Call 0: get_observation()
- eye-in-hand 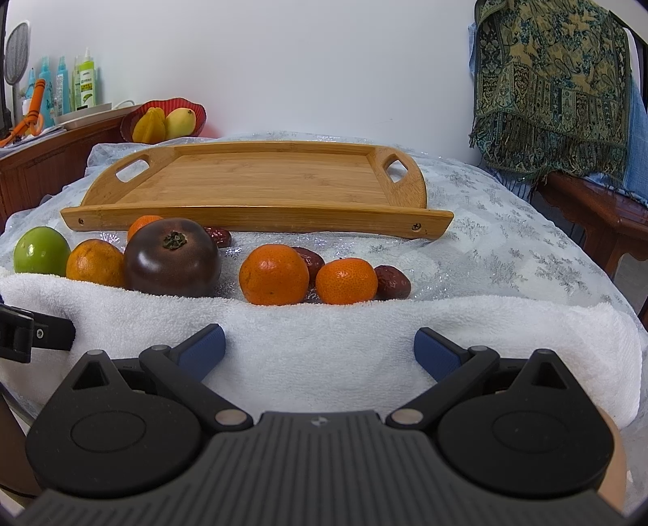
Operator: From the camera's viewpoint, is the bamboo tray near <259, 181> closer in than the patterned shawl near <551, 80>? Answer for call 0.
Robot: yes
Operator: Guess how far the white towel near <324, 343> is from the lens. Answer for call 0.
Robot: approx. 14.6 centimeters
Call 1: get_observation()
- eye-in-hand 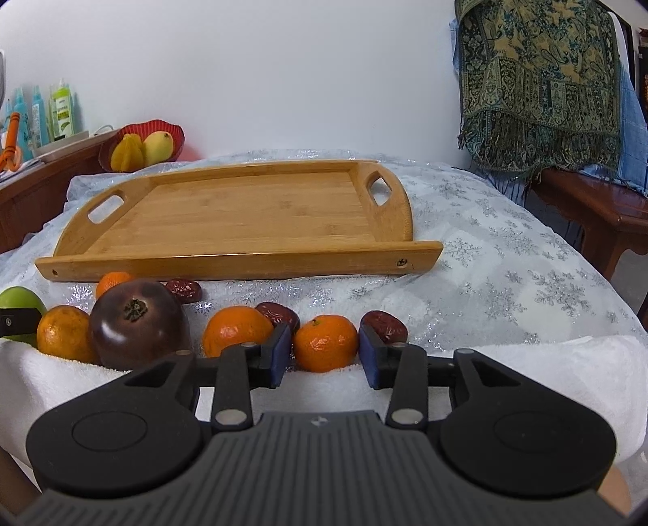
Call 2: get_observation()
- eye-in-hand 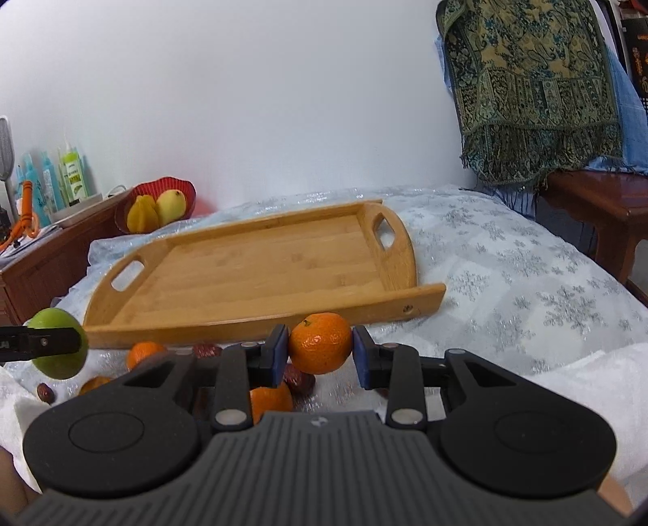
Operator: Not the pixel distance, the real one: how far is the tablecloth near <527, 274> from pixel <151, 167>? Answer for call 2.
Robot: approx. 91.3 centimeters
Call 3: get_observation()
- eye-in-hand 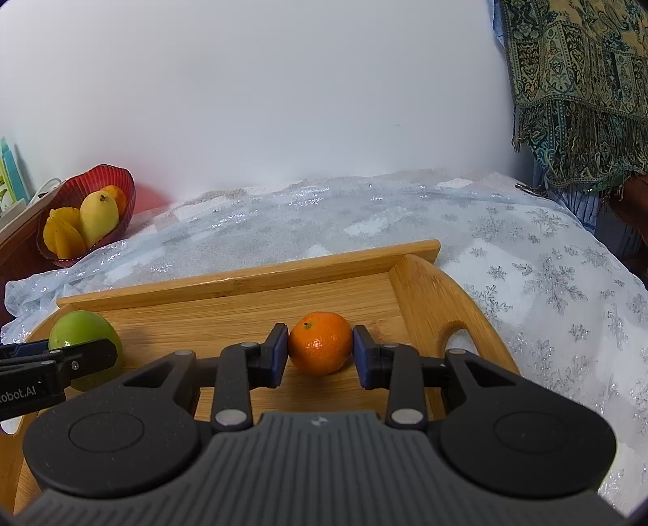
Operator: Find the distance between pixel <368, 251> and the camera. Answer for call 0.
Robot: approx. 22.8 centimeters
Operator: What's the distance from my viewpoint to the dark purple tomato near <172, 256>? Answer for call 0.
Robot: approx. 16.0 centimeters
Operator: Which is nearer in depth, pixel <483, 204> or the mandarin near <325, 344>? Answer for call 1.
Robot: the mandarin near <325, 344>
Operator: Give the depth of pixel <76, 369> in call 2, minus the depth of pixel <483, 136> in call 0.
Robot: -42.6 centimeters
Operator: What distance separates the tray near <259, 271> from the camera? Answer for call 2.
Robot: approx. 33.4 centimeters
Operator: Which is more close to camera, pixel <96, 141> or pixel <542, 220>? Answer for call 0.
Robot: pixel <542, 220>
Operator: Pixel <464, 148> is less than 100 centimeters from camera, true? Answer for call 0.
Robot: yes
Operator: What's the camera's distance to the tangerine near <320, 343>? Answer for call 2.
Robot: approx. 12.7 centimeters
